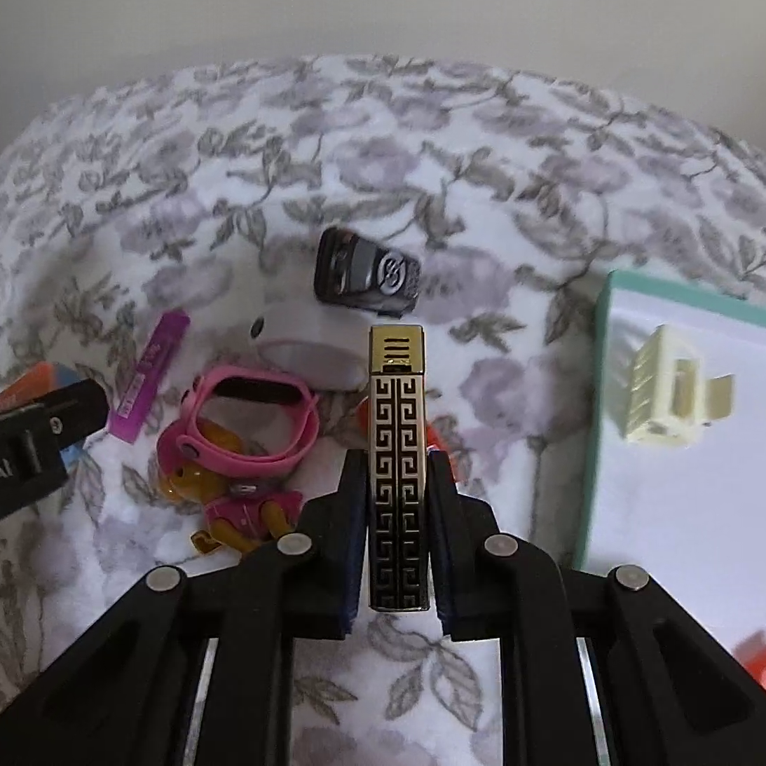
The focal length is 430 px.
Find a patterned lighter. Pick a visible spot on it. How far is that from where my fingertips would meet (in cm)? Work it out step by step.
Where the fingertips would meet: at (394, 467), depth ≈ 12.9 cm
Patterned lighter: at (397, 435), depth ≈ 11.4 cm
Ahead = object depth - fingertip depth = 11.4 - 12.9 = -1.5 cm
Right of the fingertips ≈ 0.0 cm
Down from the fingertips ≈ -1.3 cm
Distance = √(ahead² + right² + down²) = √((-1.5)² + 0.0² + (-1.3)²) = 2.0 cm
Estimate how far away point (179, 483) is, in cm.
16.5
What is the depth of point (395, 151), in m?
0.298
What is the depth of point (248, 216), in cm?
27.8
